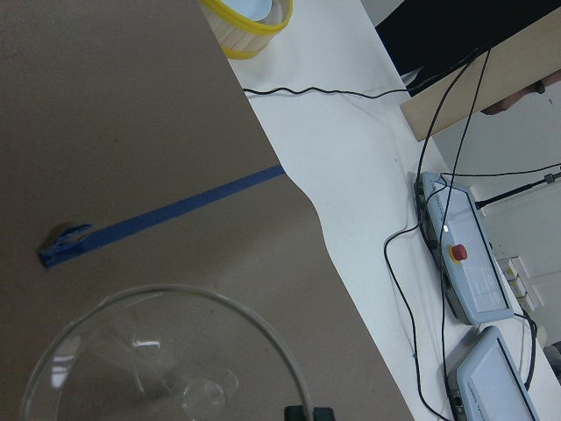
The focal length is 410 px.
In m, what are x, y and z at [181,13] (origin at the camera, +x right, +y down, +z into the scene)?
(-0.090, -0.181, 0.370)

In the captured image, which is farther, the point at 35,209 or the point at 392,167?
the point at 392,167

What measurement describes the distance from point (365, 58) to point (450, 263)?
45.7cm

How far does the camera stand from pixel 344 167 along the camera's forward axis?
0.660m

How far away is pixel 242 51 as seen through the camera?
1.806ft

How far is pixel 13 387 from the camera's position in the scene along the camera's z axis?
0.192 metres

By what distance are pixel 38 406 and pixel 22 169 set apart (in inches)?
4.97

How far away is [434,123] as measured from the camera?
85.9 cm

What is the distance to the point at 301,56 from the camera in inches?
27.12

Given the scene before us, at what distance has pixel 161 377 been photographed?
242mm

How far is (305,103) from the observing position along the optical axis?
2.129ft

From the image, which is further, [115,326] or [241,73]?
[241,73]

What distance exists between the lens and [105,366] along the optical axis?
224mm

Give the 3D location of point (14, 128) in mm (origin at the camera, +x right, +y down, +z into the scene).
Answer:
(-154, -49, 235)

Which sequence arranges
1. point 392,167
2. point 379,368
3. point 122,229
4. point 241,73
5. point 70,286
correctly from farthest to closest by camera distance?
point 392,167 > point 241,73 > point 379,368 > point 122,229 > point 70,286

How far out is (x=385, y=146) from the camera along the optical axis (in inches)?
30.91

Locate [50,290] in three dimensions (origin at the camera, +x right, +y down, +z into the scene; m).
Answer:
(-0.123, 0.042, 0.217)

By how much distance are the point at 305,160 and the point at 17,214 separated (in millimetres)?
423

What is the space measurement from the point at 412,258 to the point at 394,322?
0.142m

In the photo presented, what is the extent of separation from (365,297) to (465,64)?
528mm

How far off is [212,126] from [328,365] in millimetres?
221

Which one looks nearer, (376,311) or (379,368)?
(379,368)

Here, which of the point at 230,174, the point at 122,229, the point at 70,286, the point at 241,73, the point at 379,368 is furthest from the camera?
the point at 241,73
